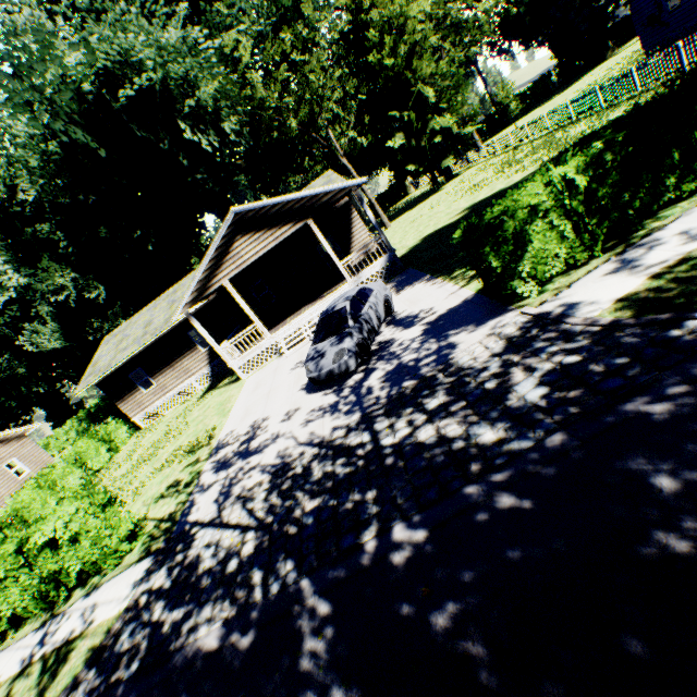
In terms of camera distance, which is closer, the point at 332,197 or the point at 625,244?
the point at 625,244

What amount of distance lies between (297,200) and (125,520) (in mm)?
13602

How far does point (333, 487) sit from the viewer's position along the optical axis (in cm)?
634

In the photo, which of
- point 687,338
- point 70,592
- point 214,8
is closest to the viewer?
point 687,338

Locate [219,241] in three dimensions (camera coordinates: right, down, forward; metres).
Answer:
(-5.81, -4.83, 15.68)

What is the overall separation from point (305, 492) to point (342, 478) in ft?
2.94

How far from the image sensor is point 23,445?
27938mm

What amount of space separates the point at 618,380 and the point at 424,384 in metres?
3.46

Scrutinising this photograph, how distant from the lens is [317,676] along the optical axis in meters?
3.86

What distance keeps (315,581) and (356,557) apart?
2.32 ft

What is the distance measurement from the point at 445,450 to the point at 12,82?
3163cm

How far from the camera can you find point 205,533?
7.81 meters

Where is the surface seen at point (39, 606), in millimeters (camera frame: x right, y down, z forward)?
(-8063, 6727, 9102)

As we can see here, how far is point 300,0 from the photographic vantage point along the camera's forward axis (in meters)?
27.4

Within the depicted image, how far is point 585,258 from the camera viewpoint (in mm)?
7383

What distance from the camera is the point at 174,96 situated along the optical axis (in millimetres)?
26797

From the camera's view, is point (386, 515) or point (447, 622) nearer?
point (447, 622)

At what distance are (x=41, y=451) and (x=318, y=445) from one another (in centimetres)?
3298

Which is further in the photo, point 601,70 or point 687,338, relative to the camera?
point 601,70

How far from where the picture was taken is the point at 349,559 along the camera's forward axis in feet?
16.0

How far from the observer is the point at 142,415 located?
24.0 m

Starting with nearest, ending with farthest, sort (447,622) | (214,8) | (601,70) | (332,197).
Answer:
(447,622), (332,197), (214,8), (601,70)

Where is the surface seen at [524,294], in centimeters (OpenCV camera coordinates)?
(376, -115, 744)
